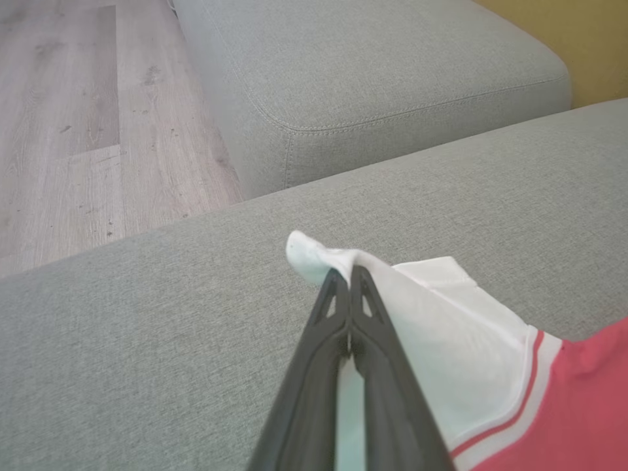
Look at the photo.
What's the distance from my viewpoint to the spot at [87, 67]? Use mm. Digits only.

1214

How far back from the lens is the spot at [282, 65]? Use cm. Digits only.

44.8

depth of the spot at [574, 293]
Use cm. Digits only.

18.2

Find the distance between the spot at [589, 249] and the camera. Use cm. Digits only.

20.2

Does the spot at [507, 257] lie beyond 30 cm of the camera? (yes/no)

no

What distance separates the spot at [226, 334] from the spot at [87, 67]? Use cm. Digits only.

143.6

